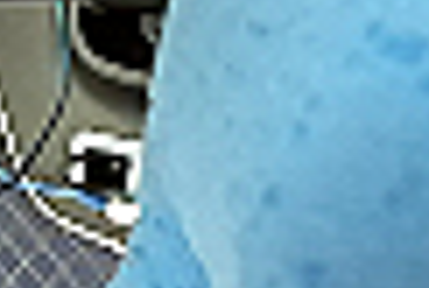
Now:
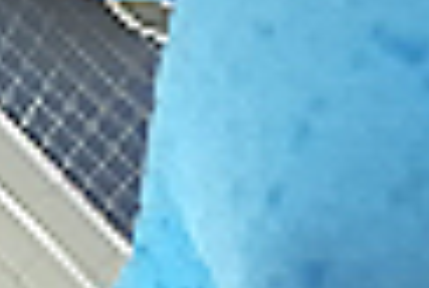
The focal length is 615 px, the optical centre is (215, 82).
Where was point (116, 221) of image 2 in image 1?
out of view
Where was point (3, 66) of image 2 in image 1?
out of view
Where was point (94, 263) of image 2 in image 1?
out of view
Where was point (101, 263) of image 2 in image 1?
out of view
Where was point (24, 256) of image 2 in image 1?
out of view
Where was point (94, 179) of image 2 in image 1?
out of view
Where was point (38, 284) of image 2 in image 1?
out of view
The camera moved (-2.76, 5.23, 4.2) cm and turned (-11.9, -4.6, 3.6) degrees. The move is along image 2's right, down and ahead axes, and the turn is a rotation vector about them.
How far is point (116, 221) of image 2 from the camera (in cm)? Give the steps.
Match in image 1: out of view, so can't triangulate
Depth ≈ 111.9 cm
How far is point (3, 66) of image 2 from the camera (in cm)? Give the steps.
Match in image 1: out of view, so can't triangulate
Depth ≈ 109.4 cm
